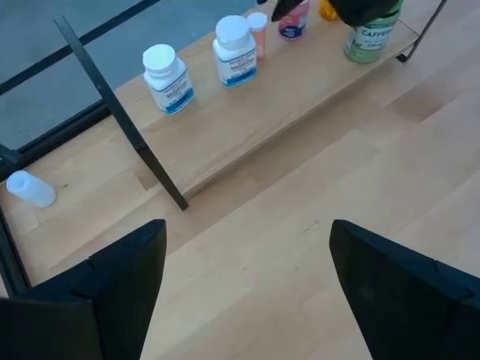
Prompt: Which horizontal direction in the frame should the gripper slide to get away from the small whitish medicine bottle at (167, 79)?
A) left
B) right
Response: B

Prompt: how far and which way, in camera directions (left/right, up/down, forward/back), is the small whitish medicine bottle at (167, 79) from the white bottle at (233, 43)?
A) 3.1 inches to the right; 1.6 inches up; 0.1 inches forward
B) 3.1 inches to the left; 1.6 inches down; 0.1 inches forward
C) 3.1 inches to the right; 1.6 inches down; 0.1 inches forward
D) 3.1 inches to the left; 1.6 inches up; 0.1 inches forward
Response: B

